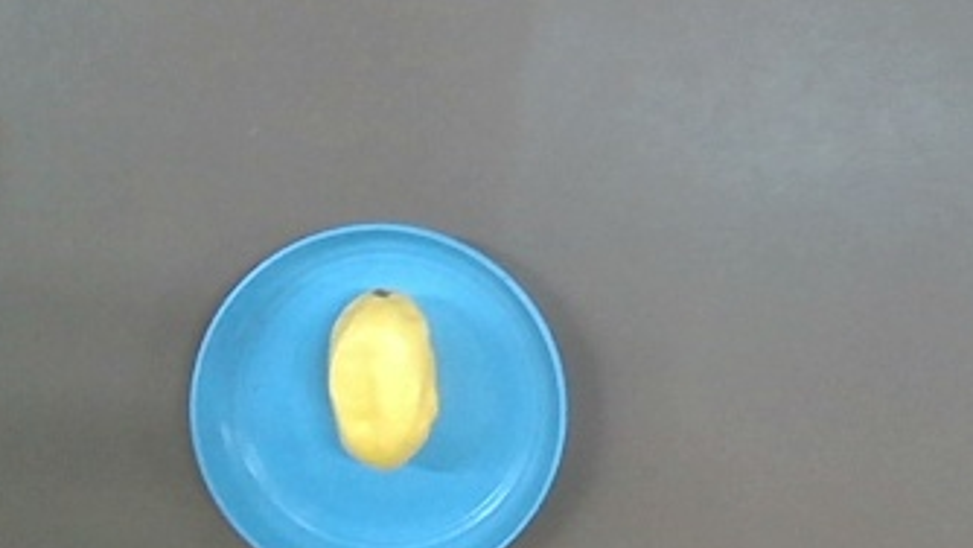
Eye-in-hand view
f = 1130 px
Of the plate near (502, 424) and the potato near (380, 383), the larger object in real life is the plate.
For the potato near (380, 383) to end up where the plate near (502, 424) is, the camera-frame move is 5.3 cm right, 2.9 cm down and 5.8 cm forward.
